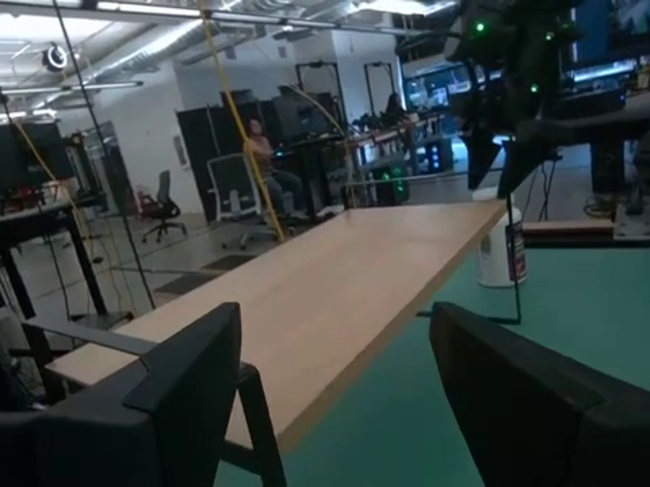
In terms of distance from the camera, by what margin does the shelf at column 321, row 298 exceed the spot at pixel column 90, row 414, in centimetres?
25.3 centimeters

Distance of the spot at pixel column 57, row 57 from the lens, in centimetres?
416.9 centimeters

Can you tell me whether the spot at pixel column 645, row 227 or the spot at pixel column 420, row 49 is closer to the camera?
the spot at pixel column 645, row 227

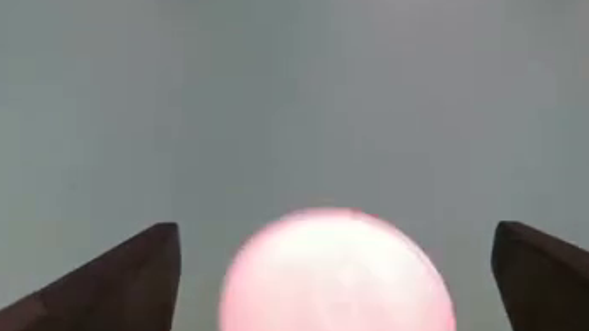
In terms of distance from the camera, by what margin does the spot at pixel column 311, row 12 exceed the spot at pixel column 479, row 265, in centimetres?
7.6 centimeters

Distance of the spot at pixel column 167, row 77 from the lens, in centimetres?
23.0 centimeters

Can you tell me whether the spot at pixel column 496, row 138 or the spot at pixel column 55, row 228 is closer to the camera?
the spot at pixel column 55, row 228

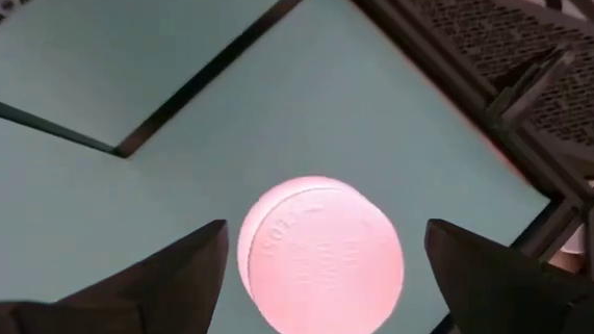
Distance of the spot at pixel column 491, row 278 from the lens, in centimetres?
7.5 centimeters

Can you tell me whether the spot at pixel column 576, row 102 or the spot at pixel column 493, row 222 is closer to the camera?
the spot at pixel column 493, row 222

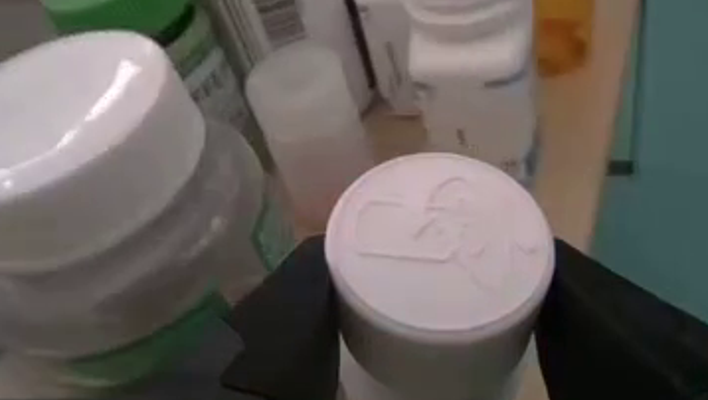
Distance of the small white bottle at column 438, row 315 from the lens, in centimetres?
8.3 centimeters

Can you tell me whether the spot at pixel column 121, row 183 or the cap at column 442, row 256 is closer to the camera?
the cap at column 442, row 256

